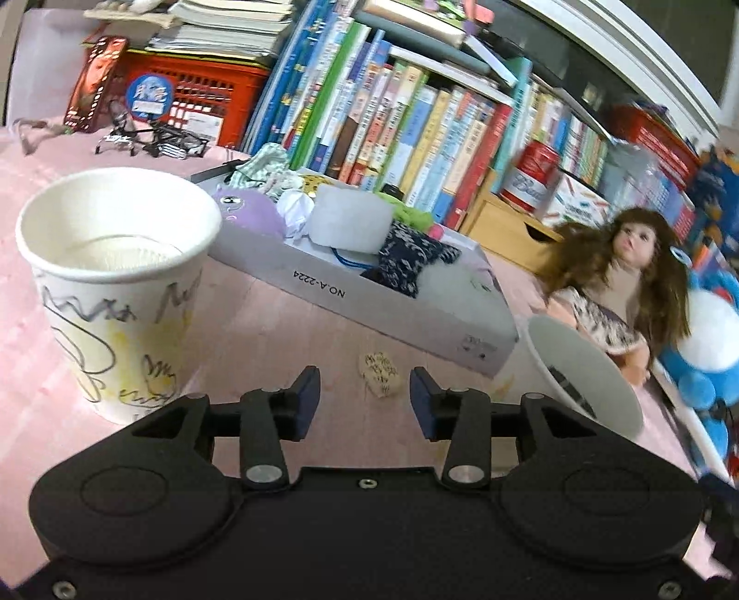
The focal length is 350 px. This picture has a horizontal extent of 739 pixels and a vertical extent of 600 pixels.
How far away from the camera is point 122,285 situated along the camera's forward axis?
73 millimetres

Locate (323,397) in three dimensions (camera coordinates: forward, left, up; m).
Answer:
(0.177, 0.023, -0.057)

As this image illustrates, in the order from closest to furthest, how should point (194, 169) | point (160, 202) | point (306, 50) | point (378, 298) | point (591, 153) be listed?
point (160, 202), point (378, 298), point (194, 169), point (306, 50), point (591, 153)

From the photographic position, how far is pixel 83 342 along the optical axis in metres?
0.08

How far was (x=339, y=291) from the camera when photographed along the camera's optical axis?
9.08 inches

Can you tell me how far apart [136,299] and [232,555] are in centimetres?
7.1

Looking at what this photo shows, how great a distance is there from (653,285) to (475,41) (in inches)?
17.17

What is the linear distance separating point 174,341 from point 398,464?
119mm

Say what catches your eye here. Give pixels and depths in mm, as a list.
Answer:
- pink tablecloth (259, 333): 197 mm

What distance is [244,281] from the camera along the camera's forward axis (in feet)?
0.75

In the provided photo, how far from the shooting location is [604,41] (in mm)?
459

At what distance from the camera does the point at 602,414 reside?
0.13 m

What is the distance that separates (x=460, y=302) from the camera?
9.65 inches

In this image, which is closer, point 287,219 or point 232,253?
point 232,253

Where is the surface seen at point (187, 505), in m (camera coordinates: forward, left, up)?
(0.045, 0.031, -0.037)

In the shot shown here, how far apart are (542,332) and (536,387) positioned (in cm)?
4.3

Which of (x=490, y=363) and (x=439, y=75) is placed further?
(x=439, y=75)

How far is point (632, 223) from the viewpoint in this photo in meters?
0.38
